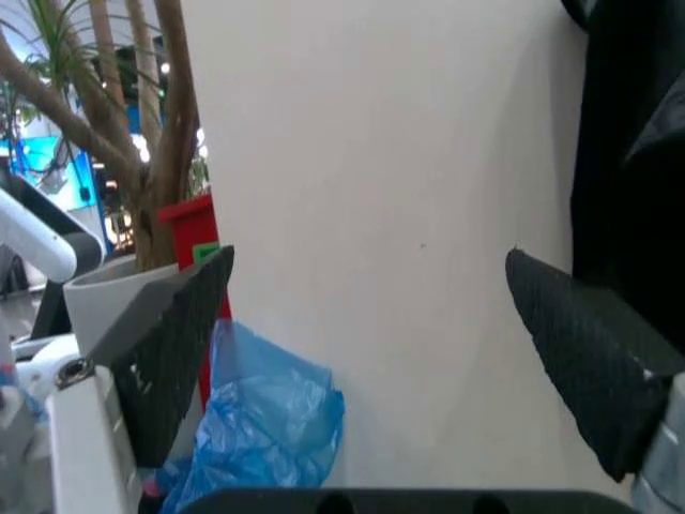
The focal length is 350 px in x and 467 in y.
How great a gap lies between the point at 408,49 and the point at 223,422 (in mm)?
389

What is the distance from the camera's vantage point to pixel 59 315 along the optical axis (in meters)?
1.456

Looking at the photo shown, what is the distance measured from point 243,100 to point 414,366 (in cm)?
34.0

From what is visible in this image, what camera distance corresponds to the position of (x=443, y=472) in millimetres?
478

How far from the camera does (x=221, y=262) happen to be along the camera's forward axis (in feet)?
0.381

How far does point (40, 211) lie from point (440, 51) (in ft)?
5.677

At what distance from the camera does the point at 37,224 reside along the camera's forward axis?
134.9cm

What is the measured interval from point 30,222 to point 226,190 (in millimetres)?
1369

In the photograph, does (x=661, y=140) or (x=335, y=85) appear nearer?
(x=661, y=140)

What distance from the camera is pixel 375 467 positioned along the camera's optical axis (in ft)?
1.616

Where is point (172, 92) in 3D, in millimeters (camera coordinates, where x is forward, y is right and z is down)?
(786, -382, -287)

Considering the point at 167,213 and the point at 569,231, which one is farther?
the point at 167,213

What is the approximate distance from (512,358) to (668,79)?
26.2 centimetres

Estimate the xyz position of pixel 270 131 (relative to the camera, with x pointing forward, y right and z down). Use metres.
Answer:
(0.438, -0.089, -0.122)

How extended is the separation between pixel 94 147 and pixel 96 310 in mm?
278

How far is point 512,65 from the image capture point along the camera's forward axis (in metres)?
0.388

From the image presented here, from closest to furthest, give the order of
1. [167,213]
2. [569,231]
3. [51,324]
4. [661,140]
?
1. [661,140]
2. [569,231]
3. [167,213]
4. [51,324]

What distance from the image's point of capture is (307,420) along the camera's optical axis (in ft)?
1.440

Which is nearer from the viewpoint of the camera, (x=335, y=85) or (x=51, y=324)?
(x=335, y=85)

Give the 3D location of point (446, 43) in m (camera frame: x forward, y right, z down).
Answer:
(0.394, 0.121, -0.186)

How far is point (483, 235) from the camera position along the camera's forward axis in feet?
1.386

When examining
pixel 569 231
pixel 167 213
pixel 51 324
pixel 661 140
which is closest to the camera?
pixel 661 140

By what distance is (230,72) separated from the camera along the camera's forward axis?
43.2cm
